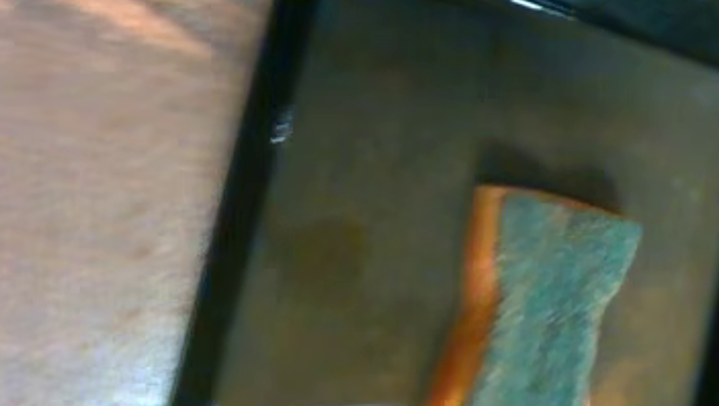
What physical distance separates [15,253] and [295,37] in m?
0.109

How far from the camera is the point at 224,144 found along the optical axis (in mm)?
230

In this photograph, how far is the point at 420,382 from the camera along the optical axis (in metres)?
0.226

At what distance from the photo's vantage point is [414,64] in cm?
23.3

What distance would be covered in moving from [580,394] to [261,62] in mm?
145

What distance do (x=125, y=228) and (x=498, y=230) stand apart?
0.118 m

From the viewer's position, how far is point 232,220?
0.220 m

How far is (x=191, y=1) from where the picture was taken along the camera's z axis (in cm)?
23.2

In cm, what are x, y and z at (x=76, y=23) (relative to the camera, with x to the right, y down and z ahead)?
(-8.6, -5.5, 22.9)

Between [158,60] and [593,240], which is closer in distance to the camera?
[593,240]

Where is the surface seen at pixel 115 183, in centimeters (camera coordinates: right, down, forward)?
(-7.5, -0.6, 22.7)

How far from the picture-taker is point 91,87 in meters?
0.228

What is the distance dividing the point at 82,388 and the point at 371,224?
103mm

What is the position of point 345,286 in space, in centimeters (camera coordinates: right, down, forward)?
(-0.4, 2.8, 22.7)

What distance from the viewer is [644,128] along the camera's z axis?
23.7 cm

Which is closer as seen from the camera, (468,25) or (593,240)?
(593,240)

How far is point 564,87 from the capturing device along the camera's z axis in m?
0.236

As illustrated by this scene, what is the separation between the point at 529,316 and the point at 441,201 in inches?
2.01

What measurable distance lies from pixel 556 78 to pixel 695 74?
2.25 inches

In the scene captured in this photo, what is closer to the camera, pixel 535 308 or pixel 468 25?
pixel 535 308

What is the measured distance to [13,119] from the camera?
226mm
